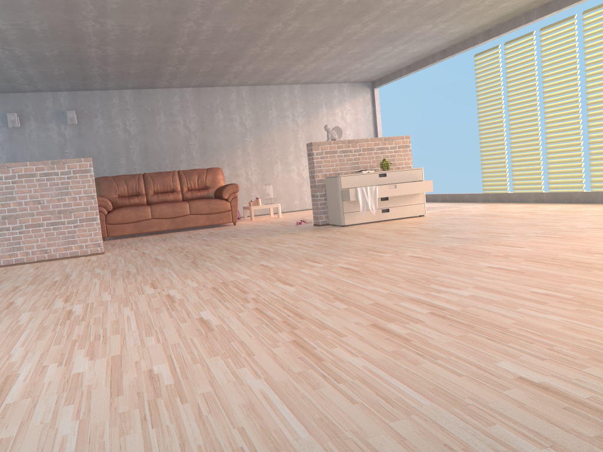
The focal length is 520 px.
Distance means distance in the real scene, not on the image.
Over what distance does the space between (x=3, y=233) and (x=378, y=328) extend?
4.78 m

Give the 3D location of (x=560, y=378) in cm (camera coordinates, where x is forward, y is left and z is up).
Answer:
(139, -69, -41)

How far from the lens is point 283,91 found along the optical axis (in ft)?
33.2

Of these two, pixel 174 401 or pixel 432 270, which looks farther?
pixel 432 270

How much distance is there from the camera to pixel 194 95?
955 centimetres

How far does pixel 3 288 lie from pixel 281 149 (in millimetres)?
6799

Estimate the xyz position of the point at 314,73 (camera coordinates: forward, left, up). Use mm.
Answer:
(9288, -236, 2718)

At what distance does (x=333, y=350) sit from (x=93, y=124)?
27.5 feet

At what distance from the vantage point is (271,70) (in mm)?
8709

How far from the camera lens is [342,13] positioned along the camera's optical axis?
239 inches

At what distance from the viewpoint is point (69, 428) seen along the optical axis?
138 cm

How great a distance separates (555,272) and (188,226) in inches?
238

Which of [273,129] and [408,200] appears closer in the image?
[408,200]

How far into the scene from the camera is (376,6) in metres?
5.90

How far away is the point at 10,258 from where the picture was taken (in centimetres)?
542

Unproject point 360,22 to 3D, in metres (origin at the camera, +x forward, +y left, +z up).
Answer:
(6.46, -0.73, 2.52)

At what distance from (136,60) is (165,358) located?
630 cm

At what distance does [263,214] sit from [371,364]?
8.56 meters

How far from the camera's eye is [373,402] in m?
1.35

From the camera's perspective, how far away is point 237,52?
24.0 feet

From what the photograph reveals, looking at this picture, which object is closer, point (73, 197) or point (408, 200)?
point (73, 197)

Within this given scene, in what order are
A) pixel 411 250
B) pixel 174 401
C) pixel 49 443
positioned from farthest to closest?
pixel 411 250
pixel 174 401
pixel 49 443

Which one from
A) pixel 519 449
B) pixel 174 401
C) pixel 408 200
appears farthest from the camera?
pixel 408 200
